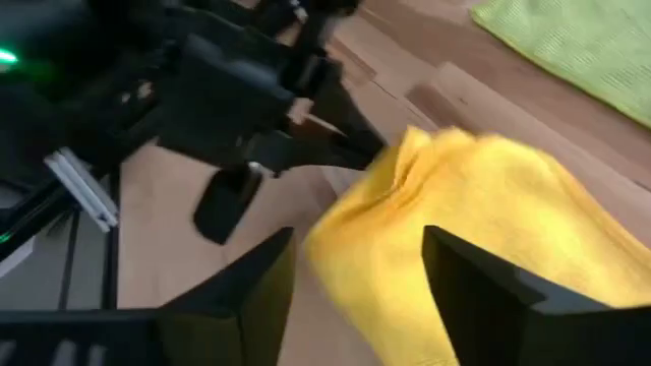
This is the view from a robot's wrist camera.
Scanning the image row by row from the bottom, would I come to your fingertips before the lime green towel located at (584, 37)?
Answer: Yes.
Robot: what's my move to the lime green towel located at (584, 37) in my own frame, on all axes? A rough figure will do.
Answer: Right by 16 cm, up by 7 cm and forward by 14 cm.
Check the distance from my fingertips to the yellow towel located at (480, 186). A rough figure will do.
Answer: 12 cm.
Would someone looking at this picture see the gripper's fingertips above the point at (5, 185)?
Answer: No.
